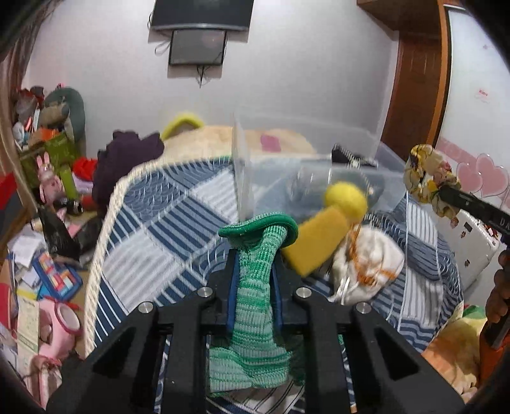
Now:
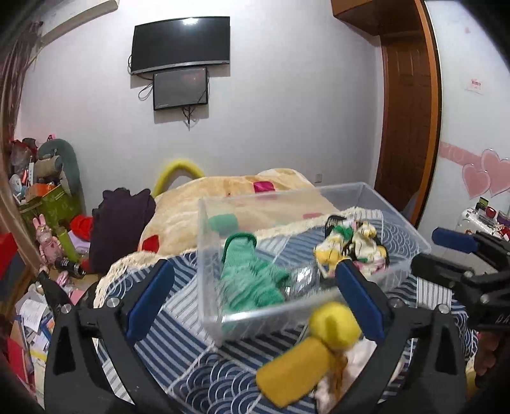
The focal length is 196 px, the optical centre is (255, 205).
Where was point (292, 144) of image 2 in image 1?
[297, 115]
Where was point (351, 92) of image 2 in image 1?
[362, 77]
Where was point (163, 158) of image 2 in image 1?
[170, 112]
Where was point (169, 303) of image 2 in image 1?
[195, 190]
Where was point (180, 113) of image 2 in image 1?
[194, 71]
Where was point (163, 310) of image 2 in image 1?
[189, 196]
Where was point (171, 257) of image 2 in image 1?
[197, 161]
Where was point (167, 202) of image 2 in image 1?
[179, 142]
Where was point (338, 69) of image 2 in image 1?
[352, 53]
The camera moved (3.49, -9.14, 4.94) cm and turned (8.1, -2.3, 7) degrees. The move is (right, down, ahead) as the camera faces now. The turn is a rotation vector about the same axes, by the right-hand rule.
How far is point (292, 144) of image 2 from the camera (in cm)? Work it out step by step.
Match in image 1: (297, 115)
Lens distortion: too large to triangulate
Depth by eye ≈ 163.2 cm
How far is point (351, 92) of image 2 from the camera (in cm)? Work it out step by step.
Match in image 1: (362, 77)
Lens distortion: too large to triangulate
Depth by eye ≈ 156.6 cm
